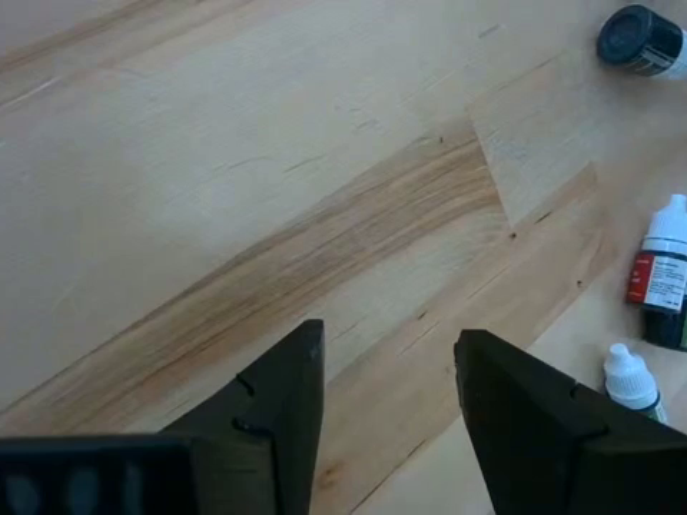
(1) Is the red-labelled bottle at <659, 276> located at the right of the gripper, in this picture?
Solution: Yes
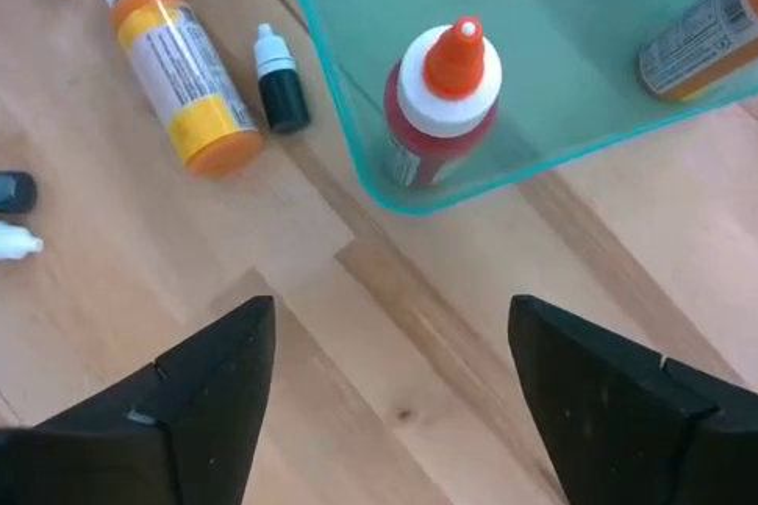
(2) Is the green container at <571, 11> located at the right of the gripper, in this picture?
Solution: Yes
